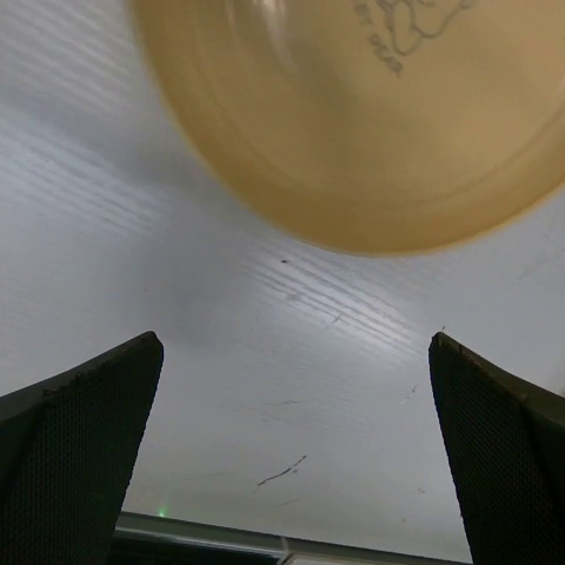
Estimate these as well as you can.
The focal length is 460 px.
Give the horizontal offset in the image from the fingertips to the plate located at 379,126. No need to be exact. Answer in a sentence. Answer: The left/right displacement of the plate located at 379,126 relative to the tool tip is 3 cm to the right.
Distance the end effector must still advance to draw even with the plate located at 379,126? No need to be exact. Answer in a sentence. Answer: For the fingertips to be even with the plate located at 379,126, the arm must advance 9 cm.
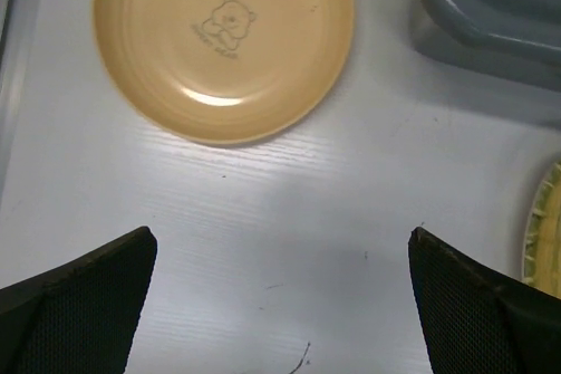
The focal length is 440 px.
Give the horizontal offset in the image from the fingertips to the plate located at 223,9. No need to be exact. Answer in a sentence. Answer: The left/right displacement of the plate located at 223,9 relative to the tool tip is 5 cm to the left.
Distance the end effector must still advance to draw even with the plate located at 223,9? No need to be exact. Answer in a sentence. Answer: For the fingertips to be even with the plate located at 223,9, the arm must advance 24 cm.
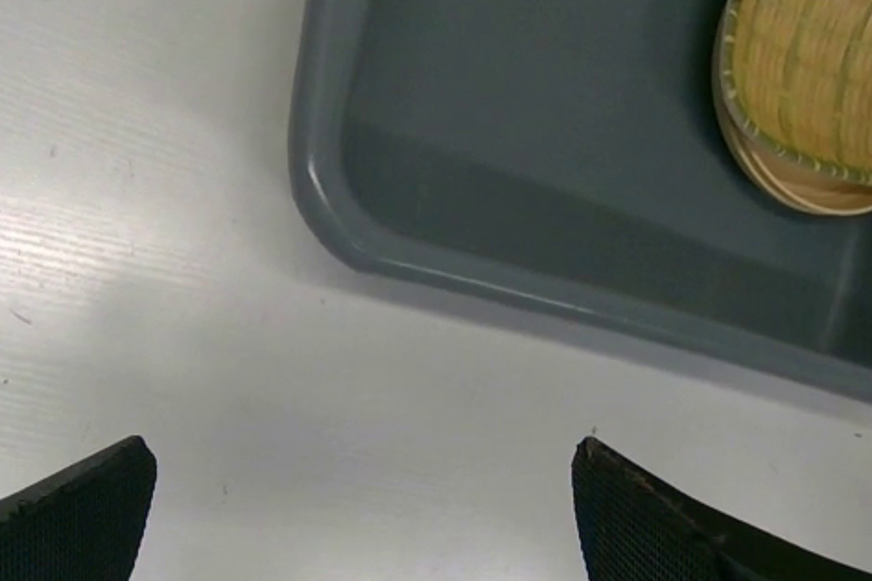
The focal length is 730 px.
Give the horizontal offset in the image from the fingertips to the tray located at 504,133. No need to be exact. Answer in a sentence. Answer: The left/right displacement of the tray relative to the tool tip is 8 cm to the right.
Distance the end effector must still advance to draw even with the tray? No need to be exact. Answer in a sentence. Answer: For the fingertips to be even with the tray, the arm must advance 33 cm.
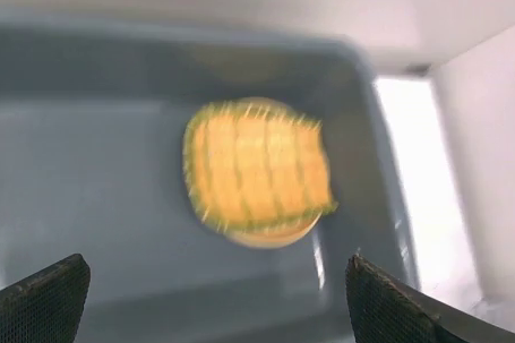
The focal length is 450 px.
Give the horizontal offset in the image from the fingertips to the tray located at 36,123. No need to be exact. Answer in a sentence. Answer: The left/right displacement of the tray relative to the tool tip is 22 cm to the left.
Distance the end effector must still advance to draw even with the tray? No need to be exact. Answer in a sentence. Answer: For the fingertips to be even with the tray, the arm must advance 32 cm.
